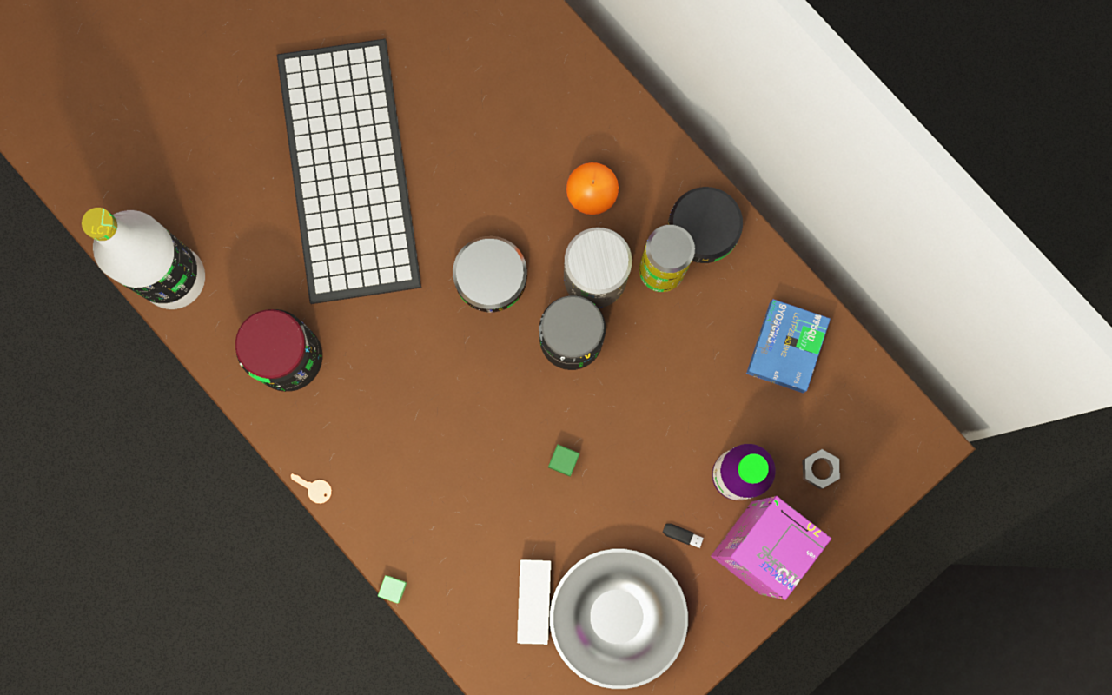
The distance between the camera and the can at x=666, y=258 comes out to 1.7 m.
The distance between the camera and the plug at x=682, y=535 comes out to 1.7 m.
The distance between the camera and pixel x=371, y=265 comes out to 1.8 m.
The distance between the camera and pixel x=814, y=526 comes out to 1.6 m.
